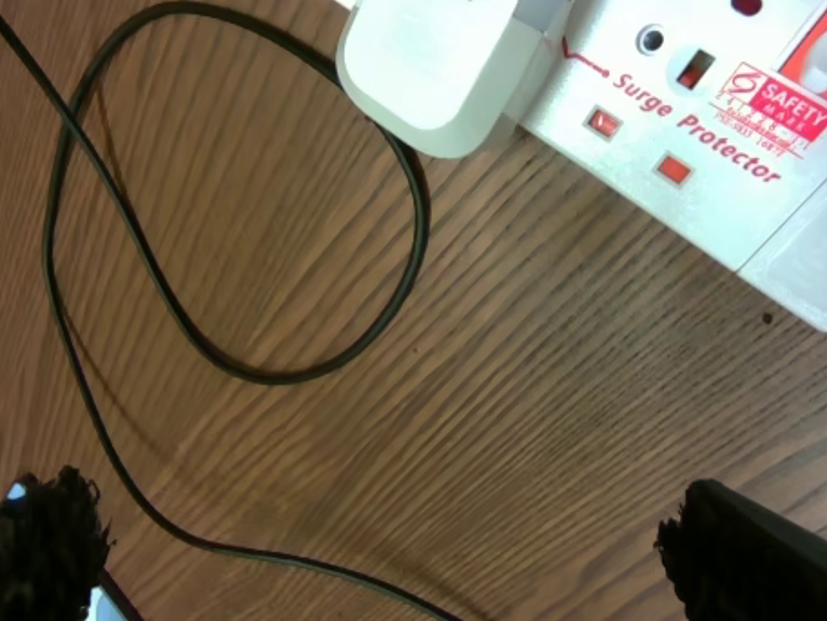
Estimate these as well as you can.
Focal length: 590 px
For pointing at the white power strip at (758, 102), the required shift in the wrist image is up.
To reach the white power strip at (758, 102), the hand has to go right.
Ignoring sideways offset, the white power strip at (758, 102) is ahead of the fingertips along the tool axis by 2.9 inches.
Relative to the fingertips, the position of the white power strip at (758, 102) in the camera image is higher.
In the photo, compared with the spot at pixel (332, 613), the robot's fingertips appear higher.
